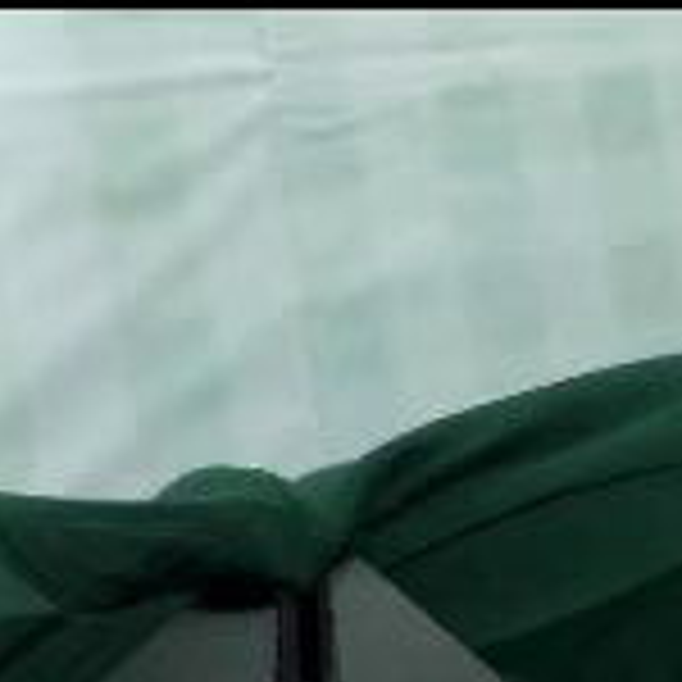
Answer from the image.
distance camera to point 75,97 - 43.3 cm.
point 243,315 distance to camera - 45.0 cm.
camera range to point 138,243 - 43.7 cm.
